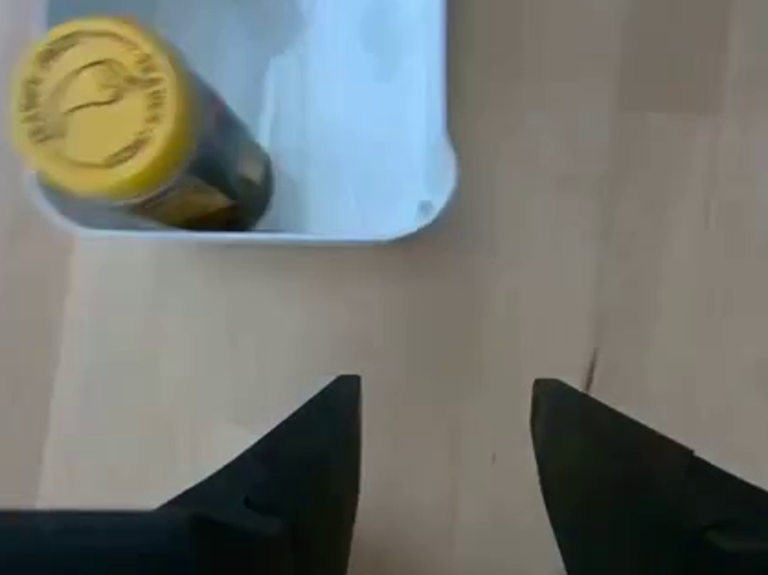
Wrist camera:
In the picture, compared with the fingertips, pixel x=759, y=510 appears lower.
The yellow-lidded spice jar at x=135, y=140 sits 108 mm from the gripper's fingertips.
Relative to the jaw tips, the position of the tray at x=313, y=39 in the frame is higher.
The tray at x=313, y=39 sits 213 mm from the gripper's fingertips.
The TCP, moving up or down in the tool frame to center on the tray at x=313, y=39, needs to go 75 mm up.
